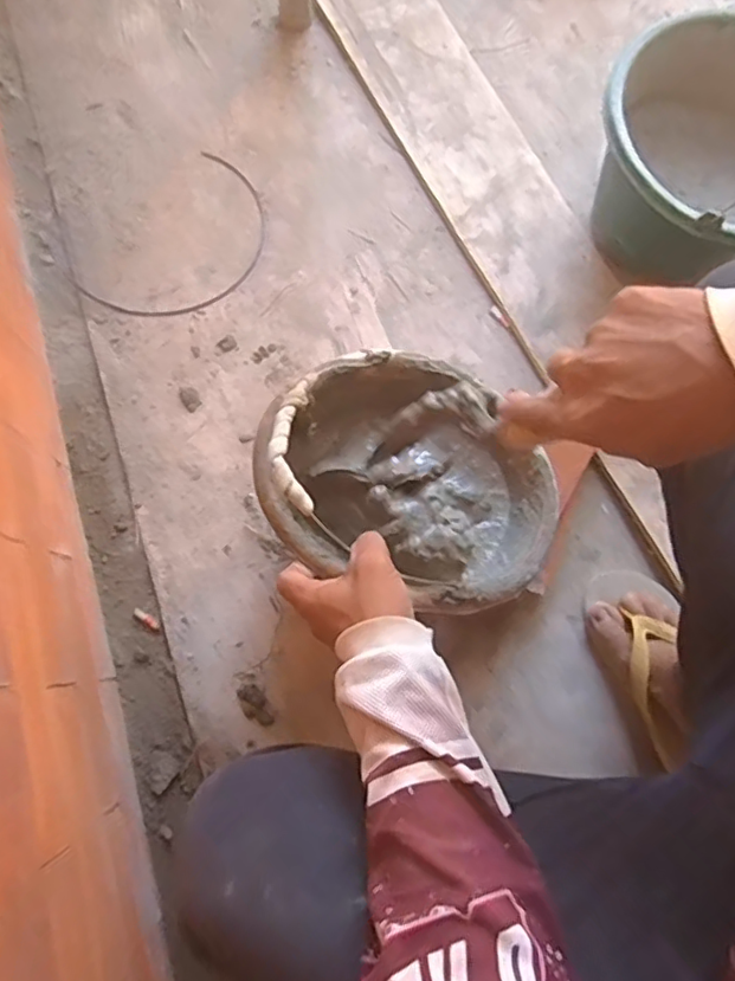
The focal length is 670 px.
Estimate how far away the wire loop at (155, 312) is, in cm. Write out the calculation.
Edge pixels: (73, 286), (264, 202)
Real size ≈ 25.4 cm
Apparent size = √((264 − 73)² + (286 − 202)²) = 209 px
Distance = focal length × real size ÷ apparent size = 670 × 25.4 ÷ 209 = 81.4 cm
